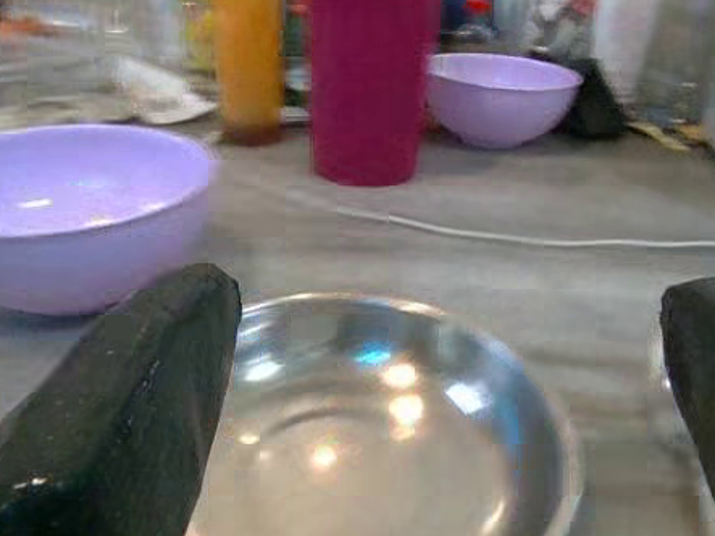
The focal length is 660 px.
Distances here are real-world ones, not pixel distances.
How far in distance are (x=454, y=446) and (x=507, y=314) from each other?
111mm

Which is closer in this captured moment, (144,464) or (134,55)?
(144,464)

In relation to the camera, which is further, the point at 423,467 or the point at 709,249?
the point at 709,249

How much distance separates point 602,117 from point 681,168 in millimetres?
91

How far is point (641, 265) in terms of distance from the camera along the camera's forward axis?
1.267 ft

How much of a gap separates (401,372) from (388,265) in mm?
122

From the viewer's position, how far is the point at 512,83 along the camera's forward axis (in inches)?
24.34

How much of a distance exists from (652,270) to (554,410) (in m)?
0.20

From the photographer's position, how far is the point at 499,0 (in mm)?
655

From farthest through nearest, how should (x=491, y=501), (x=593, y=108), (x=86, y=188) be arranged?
(x=593, y=108), (x=86, y=188), (x=491, y=501)

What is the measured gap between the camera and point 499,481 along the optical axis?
219 millimetres

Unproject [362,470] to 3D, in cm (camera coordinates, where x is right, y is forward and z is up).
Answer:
(0.2, 23.1, -7.1)

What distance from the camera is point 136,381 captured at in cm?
6.7

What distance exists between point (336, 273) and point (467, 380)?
5.18 inches

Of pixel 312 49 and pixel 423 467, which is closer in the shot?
pixel 423 467

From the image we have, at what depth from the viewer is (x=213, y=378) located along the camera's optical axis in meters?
0.09

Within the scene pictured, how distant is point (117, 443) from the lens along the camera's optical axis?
6.3cm

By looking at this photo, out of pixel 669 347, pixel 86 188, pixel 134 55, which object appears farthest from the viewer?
pixel 134 55

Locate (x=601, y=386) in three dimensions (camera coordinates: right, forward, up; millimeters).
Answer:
(104, 275, -50)

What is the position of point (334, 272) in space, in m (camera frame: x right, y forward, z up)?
(-0.012, 0.364, -0.002)

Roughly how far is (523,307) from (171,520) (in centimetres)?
28.0

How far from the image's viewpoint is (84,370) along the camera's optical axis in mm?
68

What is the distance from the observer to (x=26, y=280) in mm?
275
